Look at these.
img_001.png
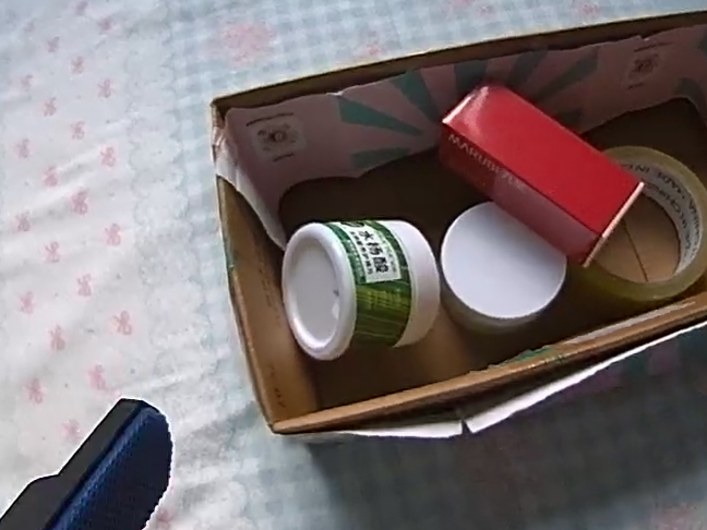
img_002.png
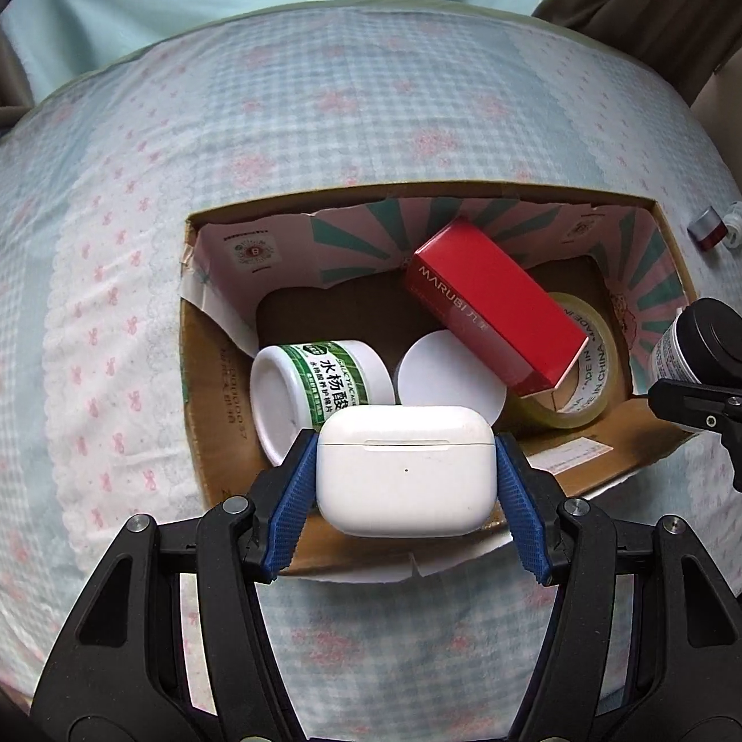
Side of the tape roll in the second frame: right.
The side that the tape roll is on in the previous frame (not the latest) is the right.
